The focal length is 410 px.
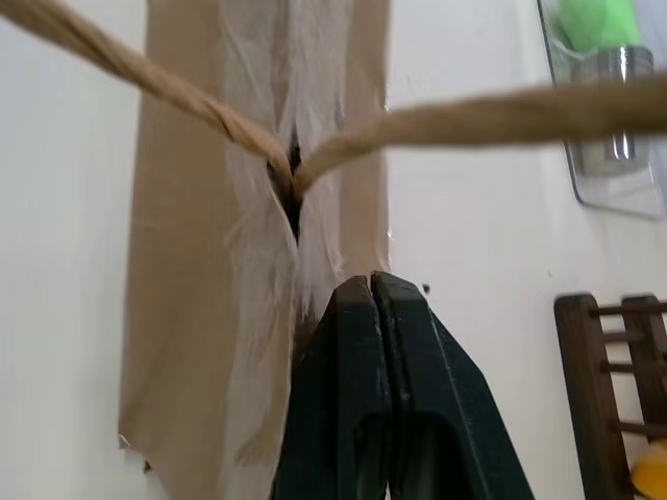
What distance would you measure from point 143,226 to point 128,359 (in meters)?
0.046

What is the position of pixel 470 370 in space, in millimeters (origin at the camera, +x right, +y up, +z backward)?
(22, -19, -65)

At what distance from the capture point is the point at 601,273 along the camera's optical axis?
0.362 metres

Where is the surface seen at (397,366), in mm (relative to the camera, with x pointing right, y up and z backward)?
(11, -18, -63)

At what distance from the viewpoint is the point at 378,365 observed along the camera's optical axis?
63 millimetres

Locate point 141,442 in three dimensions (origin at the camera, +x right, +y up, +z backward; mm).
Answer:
(-63, -65, -136)

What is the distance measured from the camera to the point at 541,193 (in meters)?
0.332

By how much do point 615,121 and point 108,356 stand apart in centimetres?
16.2

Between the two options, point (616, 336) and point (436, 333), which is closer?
point (436, 333)

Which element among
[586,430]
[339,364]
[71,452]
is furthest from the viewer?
[586,430]

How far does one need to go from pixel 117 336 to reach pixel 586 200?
1.227 feet

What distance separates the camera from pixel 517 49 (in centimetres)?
35.8

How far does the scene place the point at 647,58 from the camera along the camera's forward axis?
0.326 meters

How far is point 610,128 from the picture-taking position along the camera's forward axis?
7.8cm

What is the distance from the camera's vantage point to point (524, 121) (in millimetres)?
90

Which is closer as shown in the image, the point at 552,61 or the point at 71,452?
the point at 71,452

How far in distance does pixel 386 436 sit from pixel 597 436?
29.8cm

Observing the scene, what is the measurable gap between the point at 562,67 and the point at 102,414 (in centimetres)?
40.7

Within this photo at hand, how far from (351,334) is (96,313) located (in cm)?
12.0

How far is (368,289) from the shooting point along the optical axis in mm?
82

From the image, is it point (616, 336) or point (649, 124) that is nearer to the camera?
point (649, 124)

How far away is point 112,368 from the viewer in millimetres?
145

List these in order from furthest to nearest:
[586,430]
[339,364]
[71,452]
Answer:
1. [586,430]
2. [71,452]
3. [339,364]
